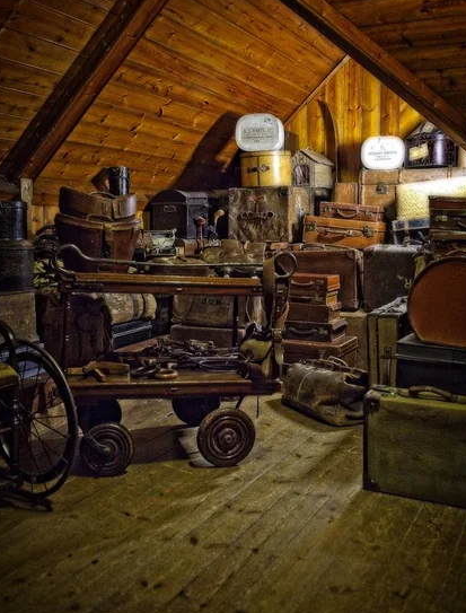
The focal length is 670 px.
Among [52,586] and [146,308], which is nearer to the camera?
[52,586]

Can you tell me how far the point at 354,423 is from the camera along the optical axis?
422 cm

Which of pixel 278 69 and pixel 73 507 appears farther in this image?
pixel 278 69

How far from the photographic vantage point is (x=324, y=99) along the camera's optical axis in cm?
774

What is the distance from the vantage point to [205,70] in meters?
6.17

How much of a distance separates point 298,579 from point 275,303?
1.60m

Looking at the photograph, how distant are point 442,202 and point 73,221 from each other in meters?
2.64

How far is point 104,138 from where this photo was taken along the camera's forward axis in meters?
5.91

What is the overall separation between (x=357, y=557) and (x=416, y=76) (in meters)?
3.29

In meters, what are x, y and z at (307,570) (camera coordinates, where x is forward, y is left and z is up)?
(2.48, -0.28, -0.99)

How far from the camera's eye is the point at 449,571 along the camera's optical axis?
2474mm

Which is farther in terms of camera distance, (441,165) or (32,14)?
(441,165)

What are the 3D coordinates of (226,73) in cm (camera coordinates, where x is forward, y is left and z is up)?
(642, 6, 223)

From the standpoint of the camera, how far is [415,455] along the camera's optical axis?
10.0 ft

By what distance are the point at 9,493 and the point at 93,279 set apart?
1.13 m

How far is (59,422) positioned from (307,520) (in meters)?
2.06

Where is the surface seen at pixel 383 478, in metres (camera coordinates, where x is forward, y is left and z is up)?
(3.14, -0.71, -0.81)

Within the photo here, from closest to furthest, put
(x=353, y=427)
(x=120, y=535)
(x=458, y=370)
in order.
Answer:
(x=120, y=535) < (x=458, y=370) < (x=353, y=427)

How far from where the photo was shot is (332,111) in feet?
25.3

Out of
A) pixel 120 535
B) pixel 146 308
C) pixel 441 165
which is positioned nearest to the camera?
pixel 120 535

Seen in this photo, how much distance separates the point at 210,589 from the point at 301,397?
84.5 inches

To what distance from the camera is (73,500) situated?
309 centimetres

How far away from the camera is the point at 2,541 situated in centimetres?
270
